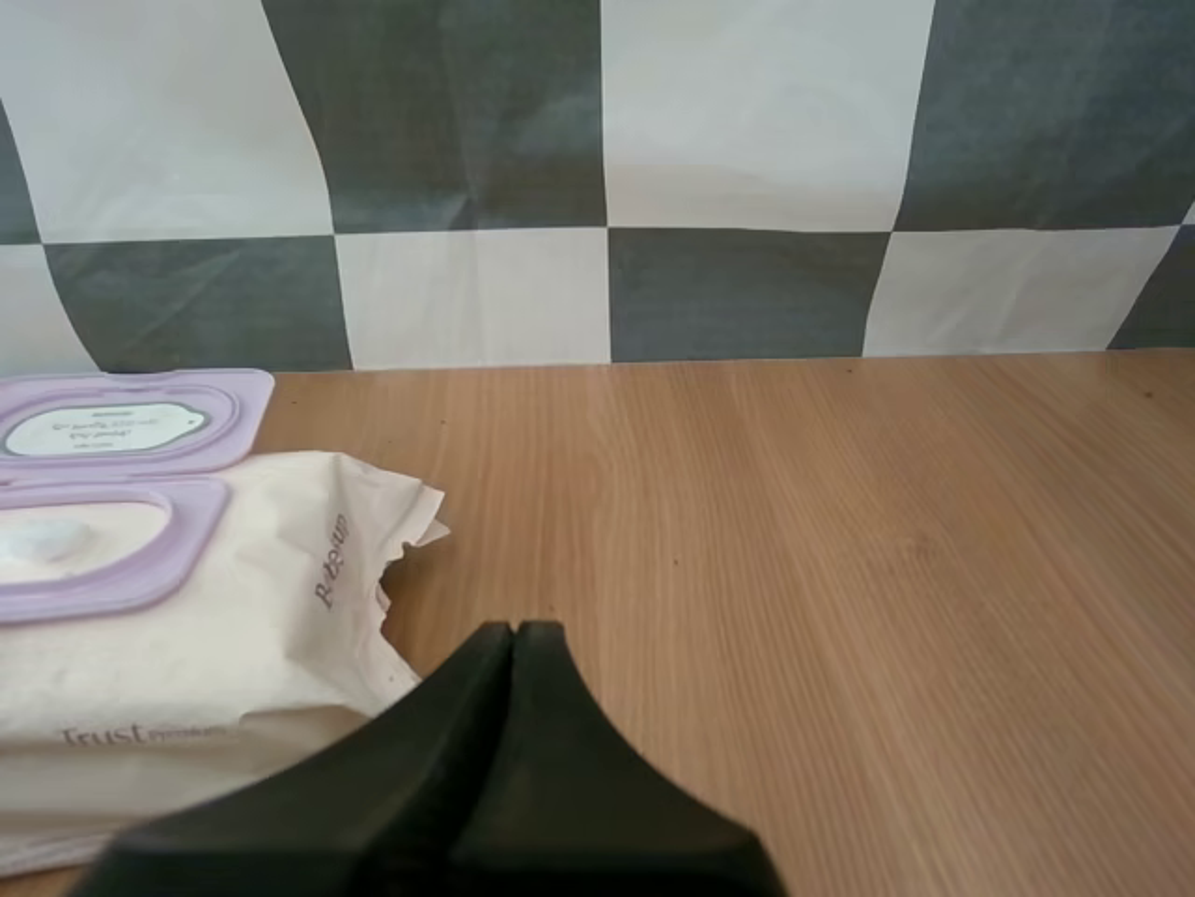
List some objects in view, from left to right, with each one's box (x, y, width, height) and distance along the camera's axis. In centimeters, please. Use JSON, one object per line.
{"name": "white wet wipes pack", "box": [0, 372, 444, 503], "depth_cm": 18.8}
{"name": "black white checkered cloth", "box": [0, 0, 1195, 374], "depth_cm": 39.1}

